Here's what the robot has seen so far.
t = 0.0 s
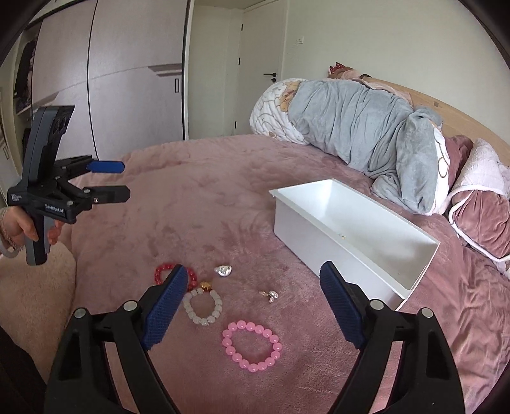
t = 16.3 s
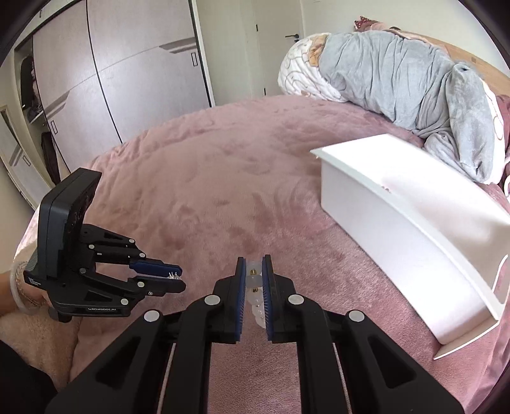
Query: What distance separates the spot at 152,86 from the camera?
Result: ~1279 mm
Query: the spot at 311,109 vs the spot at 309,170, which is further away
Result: the spot at 311,109
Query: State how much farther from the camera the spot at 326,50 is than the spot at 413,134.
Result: ~91 mm
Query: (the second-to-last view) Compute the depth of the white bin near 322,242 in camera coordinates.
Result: ~273 mm
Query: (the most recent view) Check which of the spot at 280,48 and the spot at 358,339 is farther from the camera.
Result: the spot at 280,48
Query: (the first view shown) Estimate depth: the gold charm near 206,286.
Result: ~286 mm
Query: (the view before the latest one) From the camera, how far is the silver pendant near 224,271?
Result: ~316 mm
